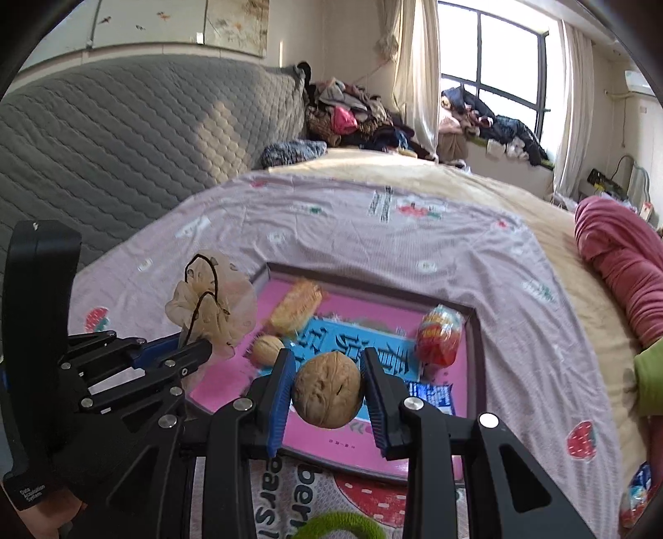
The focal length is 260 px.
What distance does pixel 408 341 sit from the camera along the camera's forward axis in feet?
0.968

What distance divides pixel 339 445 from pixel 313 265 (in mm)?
268

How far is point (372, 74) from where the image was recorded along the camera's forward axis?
171.8 cm

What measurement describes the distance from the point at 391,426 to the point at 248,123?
120.1cm

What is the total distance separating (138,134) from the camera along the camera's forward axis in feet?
1.533

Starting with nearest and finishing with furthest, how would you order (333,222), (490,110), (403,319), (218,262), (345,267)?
(218,262), (403,319), (345,267), (333,222), (490,110)

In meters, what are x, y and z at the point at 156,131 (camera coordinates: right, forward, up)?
(-0.522, 0.524, 0.478)

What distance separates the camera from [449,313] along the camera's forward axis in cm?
26.4

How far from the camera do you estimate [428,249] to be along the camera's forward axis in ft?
1.440

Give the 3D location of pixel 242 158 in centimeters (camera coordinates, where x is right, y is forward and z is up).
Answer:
(-36.6, 92.5, 55.2)

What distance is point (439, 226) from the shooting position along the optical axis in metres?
0.524

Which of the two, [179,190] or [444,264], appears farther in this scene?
[179,190]

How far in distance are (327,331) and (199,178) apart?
768 mm

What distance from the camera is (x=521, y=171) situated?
185.1cm

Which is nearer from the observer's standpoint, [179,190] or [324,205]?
[324,205]

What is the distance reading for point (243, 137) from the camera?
907mm

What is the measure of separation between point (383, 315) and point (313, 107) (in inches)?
66.75
